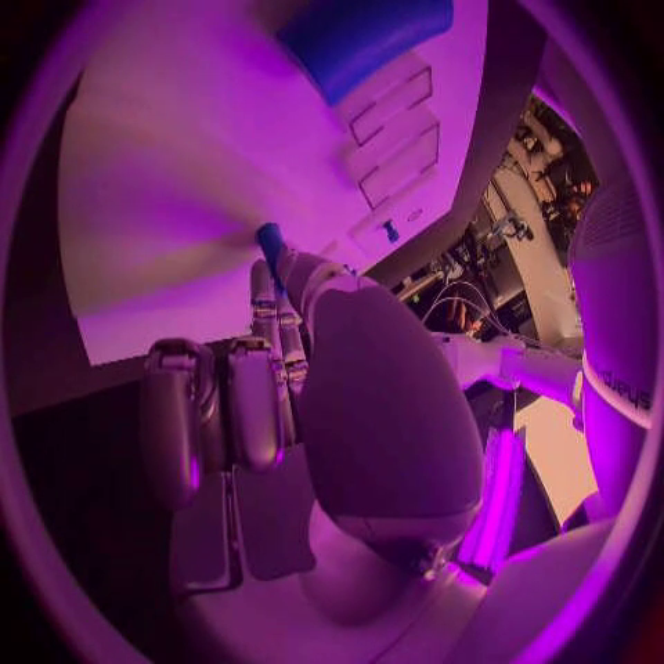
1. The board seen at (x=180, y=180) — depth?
About 60 millimeters.
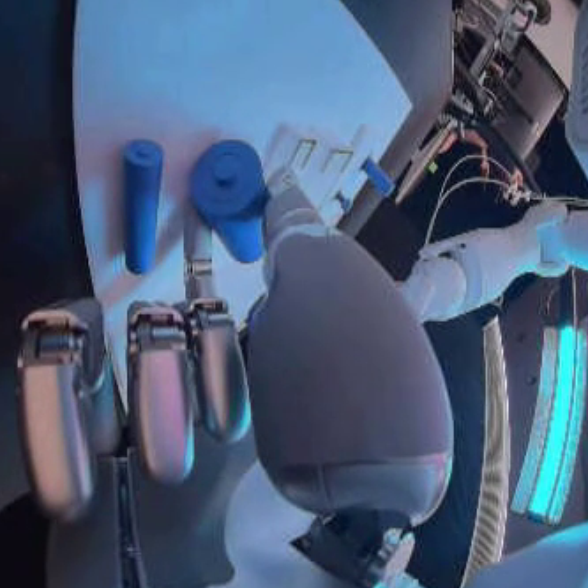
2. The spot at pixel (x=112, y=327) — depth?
About 122 millimeters.
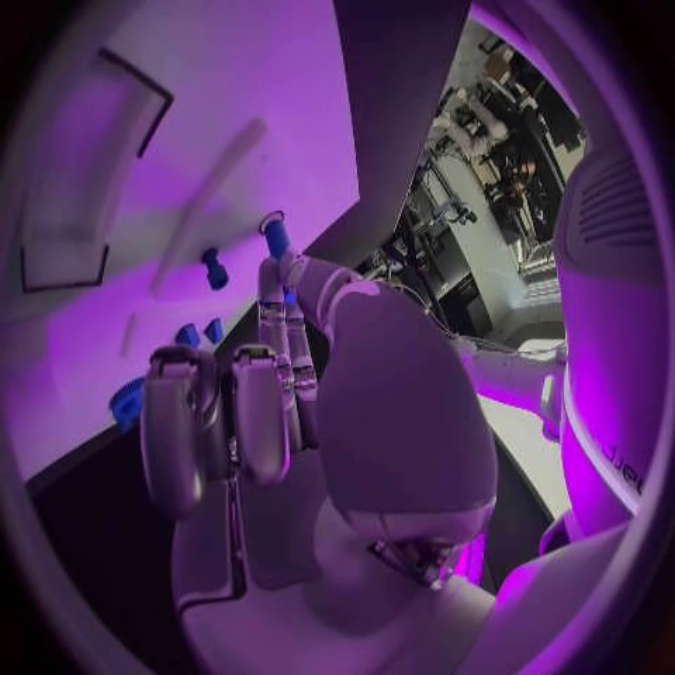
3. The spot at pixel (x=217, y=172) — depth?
About 67 millimeters.
